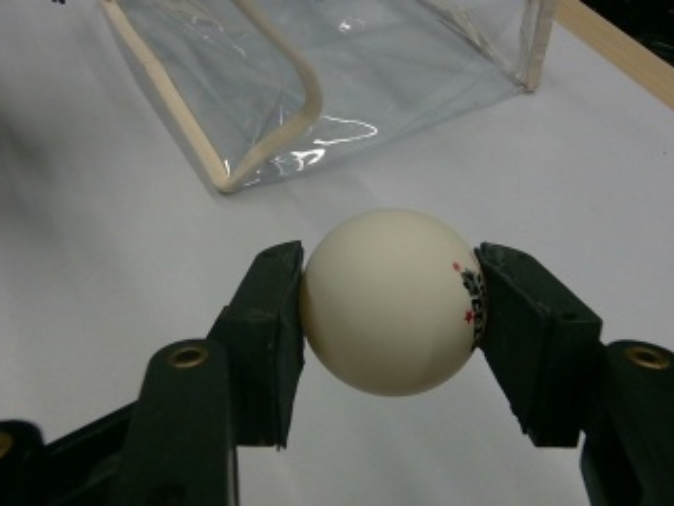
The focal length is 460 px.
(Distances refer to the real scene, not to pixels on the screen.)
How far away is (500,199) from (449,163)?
0.038 metres

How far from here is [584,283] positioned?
0.245m

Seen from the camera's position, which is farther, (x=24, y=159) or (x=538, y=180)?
(x=538, y=180)

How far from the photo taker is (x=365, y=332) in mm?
69

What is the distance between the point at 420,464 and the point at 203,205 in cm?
16.6

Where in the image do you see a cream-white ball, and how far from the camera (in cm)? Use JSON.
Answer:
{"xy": [386, 302], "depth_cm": 6.8}

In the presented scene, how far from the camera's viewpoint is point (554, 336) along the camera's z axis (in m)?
0.067

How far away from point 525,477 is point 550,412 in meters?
0.144

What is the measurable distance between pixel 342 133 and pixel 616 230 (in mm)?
177

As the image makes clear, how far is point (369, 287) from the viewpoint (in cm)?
6.9

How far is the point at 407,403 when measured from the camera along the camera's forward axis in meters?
0.201

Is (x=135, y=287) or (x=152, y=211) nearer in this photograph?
(x=135, y=287)

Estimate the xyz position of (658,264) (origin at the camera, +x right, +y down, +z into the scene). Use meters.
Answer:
(0.187, 0.007, 0.258)

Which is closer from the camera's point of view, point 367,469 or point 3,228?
point 367,469

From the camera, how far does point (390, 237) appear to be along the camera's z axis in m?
0.074

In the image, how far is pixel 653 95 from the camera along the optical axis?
0.350 metres

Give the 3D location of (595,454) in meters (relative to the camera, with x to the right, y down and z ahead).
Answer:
(0.037, 0.029, 0.063)

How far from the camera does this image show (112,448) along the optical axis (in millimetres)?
65
